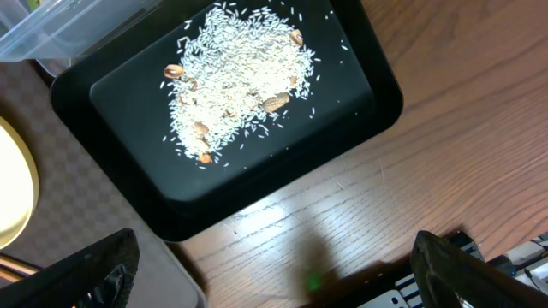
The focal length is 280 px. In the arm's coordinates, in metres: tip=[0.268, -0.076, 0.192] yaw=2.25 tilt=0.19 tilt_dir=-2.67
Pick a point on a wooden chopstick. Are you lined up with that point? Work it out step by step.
Wooden chopstick: at (23, 269)
Spot straight below the gripper: (264, 139)
Error right in the image: about -0.286 m
Error up in the image: about -0.156 m
Image right, in the arm's axes = (cos(yaw), sin(yaw)) = (cos(2.25), sin(2.25)) = (-0.628, 0.778)
Image up, in the arm's axes = (-sin(yaw), cos(yaw)) = (-0.778, -0.628)
Move = error right * image right + error up * image up = -0.286 * (-0.628, 0.778) + (-0.156) * (-0.778, -0.628) = (0.301, -0.125) m
Target = tip + move = (0.268, -0.076) + (0.301, -0.125) = (0.569, -0.201) m
Distance to move = sqrt(0.301^2 + (-0.125)^2) = 0.326 m
Lined up (within 0.02 m)? 0.326 >= 0.02, so no
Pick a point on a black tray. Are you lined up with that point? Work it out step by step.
Black tray: at (109, 99)
Spot straight below the gripper: (264, 139)
Error right in the image: about -0.156 m
Error up in the image: about 0.041 m
Image right, in the arm's axes = (cos(yaw), sin(yaw)) = (cos(2.25), sin(2.25)) = (-0.628, 0.778)
Image up, in the arm's axes = (-sin(yaw), cos(yaw)) = (-0.778, -0.628)
Move = error right * image right + error up * image up = -0.156 * (-0.628, 0.778) + 0.041 * (-0.778, -0.628) = (0.066, -0.147) m
Target = tip + move = (0.268, -0.076) + (0.066, -0.147) = (0.334, -0.223) m
Distance to move = sqrt(0.066^2 + (-0.147)^2) = 0.161 m
Lined up (within 0.02 m)? 0.161 >= 0.02, so no
